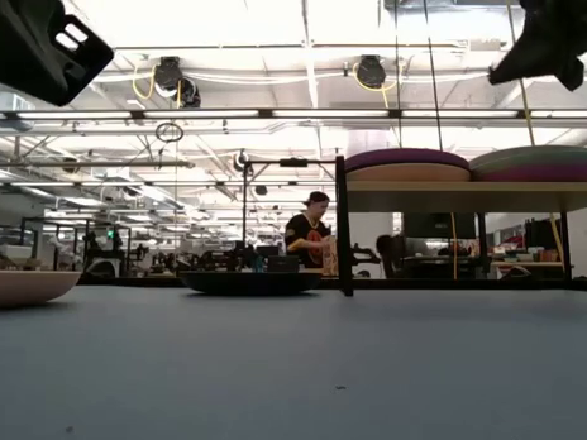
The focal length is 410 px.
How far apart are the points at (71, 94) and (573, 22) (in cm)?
45.0
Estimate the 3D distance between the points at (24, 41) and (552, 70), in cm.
47.8
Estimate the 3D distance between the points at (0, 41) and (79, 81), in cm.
11.1
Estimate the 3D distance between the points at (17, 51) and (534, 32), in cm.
46.1
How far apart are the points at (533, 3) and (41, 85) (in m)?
0.514
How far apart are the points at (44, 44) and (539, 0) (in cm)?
49.1
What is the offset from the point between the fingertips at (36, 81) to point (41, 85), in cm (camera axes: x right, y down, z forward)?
0.1, 0.1, 0.2
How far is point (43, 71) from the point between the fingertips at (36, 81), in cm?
0.6
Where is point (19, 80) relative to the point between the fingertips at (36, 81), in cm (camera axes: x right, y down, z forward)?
-0.4, 0.1, -0.5
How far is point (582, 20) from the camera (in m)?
0.413
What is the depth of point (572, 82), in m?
0.484
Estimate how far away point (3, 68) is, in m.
0.178
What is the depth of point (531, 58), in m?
0.435
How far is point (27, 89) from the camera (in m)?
0.183
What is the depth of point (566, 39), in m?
0.450
